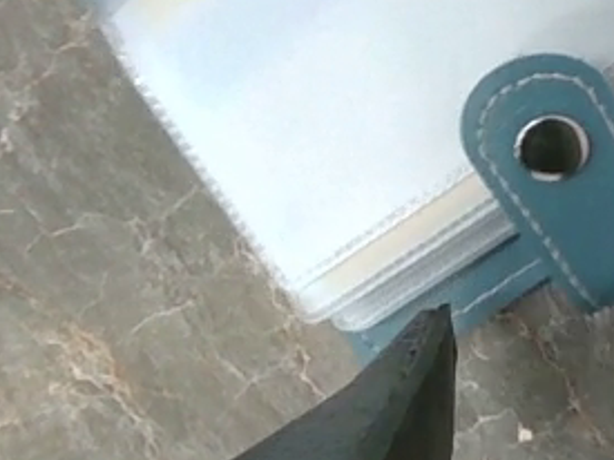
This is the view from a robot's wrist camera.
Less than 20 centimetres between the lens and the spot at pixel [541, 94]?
Yes

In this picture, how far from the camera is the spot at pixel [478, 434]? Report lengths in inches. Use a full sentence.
The spot at pixel [478, 434] lies at roughly 6.7 inches from the camera.

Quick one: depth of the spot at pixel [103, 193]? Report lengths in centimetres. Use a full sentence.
The spot at pixel [103, 193] lies at roughly 18.5 centimetres from the camera.

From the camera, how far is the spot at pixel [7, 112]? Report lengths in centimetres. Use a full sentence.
The depth of the spot at pixel [7, 112] is 18.7 centimetres.

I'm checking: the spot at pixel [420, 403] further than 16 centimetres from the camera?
No

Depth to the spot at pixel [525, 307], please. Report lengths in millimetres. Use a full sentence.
The spot at pixel [525, 307] has a depth from the camera of 161 millimetres.

